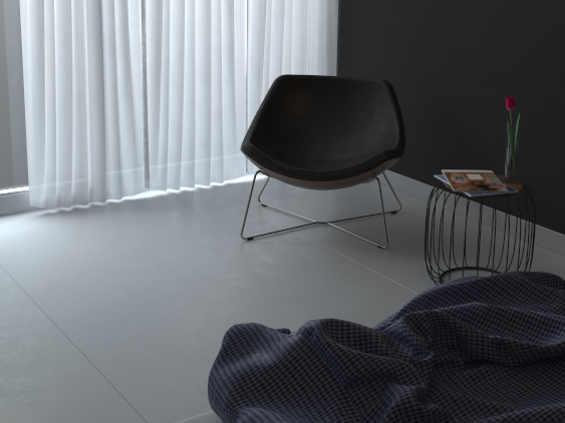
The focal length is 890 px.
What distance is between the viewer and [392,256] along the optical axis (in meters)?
4.02

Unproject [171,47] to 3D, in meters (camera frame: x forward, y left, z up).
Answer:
(4.72, 0.59, 0.87)

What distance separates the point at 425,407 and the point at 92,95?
130 inches

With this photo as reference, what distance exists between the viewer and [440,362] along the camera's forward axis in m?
1.87

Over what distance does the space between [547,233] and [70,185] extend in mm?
2363

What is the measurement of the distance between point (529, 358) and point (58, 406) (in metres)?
1.56

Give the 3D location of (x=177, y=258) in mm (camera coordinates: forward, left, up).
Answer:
(3992, 458, -201)

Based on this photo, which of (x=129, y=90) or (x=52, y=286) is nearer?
(x=52, y=286)

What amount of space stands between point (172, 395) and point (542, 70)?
222cm

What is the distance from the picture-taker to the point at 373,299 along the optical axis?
356 centimetres

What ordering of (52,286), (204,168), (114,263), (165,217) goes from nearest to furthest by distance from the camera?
(52,286) < (114,263) < (165,217) < (204,168)

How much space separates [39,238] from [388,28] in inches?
83.4

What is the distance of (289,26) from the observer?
16.5 feet

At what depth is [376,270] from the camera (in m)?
3.86

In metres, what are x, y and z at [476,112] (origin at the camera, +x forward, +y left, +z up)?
(4.35, -0.97, 0.49)

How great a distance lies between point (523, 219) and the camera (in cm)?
420

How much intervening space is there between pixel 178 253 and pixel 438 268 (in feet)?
3.90

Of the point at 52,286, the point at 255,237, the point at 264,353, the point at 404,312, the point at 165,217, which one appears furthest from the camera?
the point at 165,217

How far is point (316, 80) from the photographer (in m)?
4.58

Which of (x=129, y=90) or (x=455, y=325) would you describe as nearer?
(x=455, y=325)

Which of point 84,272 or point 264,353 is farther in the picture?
point 84,272

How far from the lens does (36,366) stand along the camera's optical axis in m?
3.06

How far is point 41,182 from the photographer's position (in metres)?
4.51
